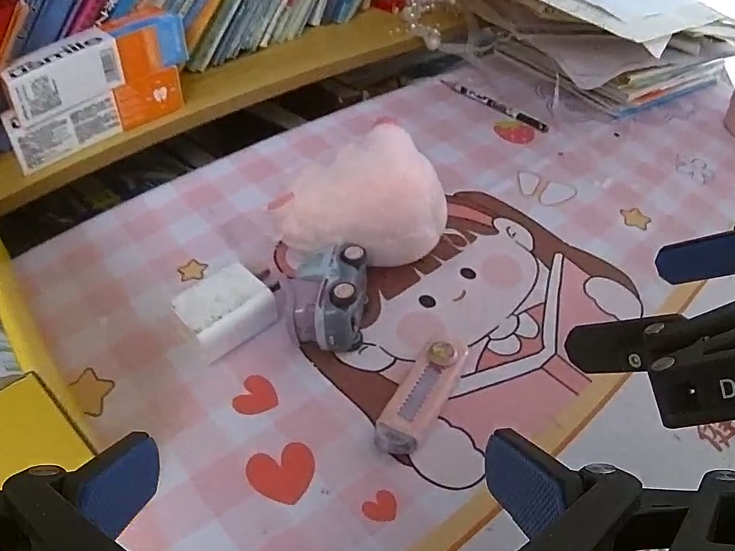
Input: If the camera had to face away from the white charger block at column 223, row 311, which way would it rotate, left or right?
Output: right
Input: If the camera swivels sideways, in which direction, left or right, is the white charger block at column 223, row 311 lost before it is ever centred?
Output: right
